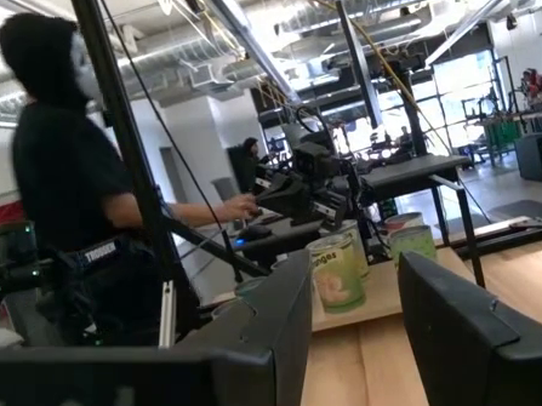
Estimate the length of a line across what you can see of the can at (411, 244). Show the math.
Real size ≈ 6.1 cm
Edge pixels: (390, 249), (433, 241)
Apparent size = √((433 − 390)² + (249 − 241)²) = 44 px
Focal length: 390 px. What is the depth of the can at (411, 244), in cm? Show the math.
Depth = focal length × real size ÷ apparent size = 390 × 6.1 ÷ 44 = 54.1 cm
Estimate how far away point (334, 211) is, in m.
0.591
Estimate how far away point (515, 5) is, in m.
5.172
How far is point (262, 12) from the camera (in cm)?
426.6
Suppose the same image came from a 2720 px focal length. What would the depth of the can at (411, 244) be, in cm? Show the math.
Depth = focal length × real size ÷ apparent size = 2720 × 6.1 ÷ 44 = 377.1 cm
